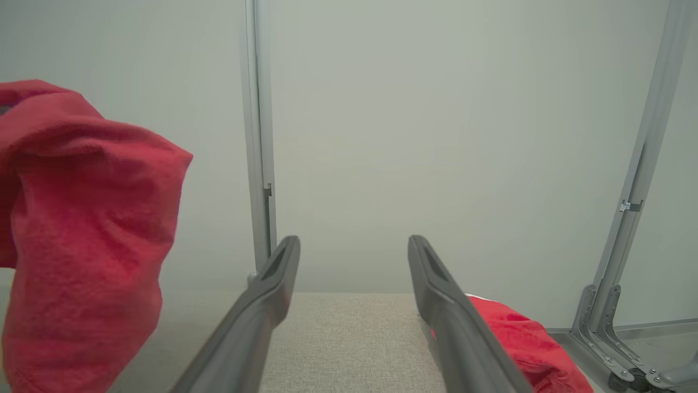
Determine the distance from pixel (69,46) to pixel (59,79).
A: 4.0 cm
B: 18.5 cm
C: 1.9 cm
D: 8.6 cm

D

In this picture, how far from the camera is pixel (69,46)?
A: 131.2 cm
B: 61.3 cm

B

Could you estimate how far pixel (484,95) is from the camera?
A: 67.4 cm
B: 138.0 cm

A

